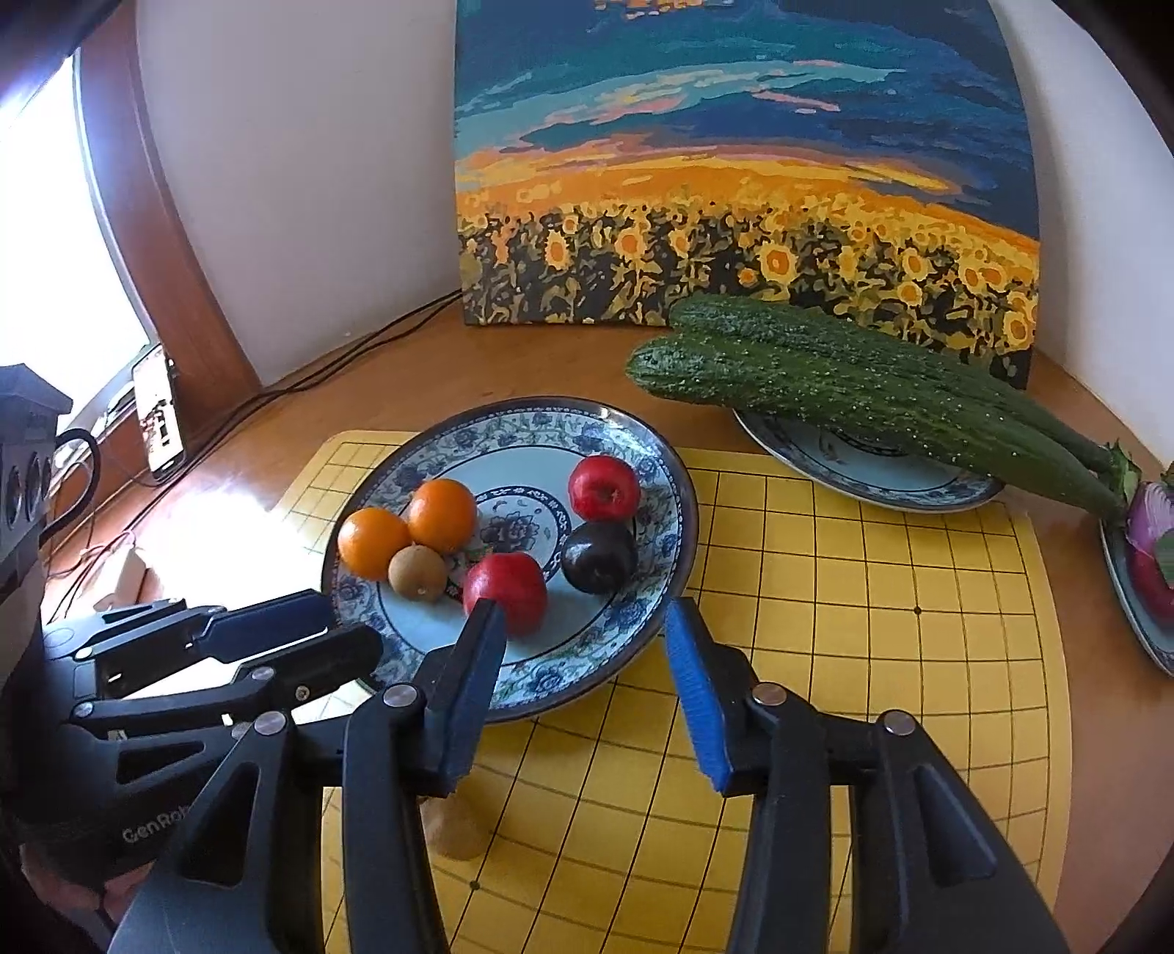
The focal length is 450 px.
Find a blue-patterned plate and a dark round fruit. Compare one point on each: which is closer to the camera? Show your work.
Blue-patterned plate: at (515, 452), depth ≈ 23.8 cm
Dark round fruit: at (596, 558), depth ≈ 15.9 cm
Comparison: 15.9 < 23.8
Closer to the camera: dark round fruit
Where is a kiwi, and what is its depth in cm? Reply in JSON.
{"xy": [417, 574], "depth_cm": 16.9}
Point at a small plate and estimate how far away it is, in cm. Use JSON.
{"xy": [870, 472], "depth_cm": 18.6}
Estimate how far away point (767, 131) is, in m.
0.220
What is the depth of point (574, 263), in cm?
32.5
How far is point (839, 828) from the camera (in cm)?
9.8
